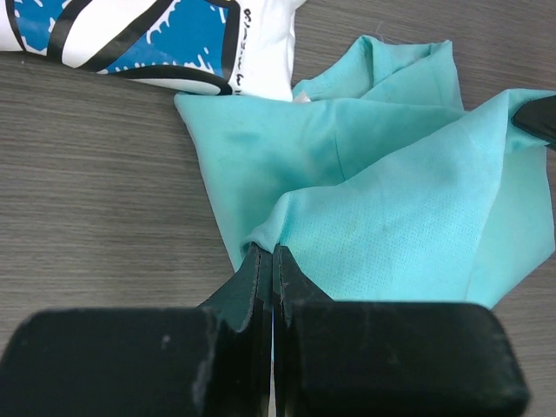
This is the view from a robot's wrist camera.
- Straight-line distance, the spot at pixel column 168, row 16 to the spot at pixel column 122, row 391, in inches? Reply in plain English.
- Around 8.4 in, point to point.
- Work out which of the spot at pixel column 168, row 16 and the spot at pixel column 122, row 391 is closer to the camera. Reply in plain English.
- The spot at pixel column 122, row 391 is closer.
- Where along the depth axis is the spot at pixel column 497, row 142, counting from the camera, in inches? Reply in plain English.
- It's 7.3 in away.
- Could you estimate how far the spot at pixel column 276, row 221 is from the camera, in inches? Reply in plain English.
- Somewhere near 6.1 in.
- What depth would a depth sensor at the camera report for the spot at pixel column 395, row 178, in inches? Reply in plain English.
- 6.8 in or so.
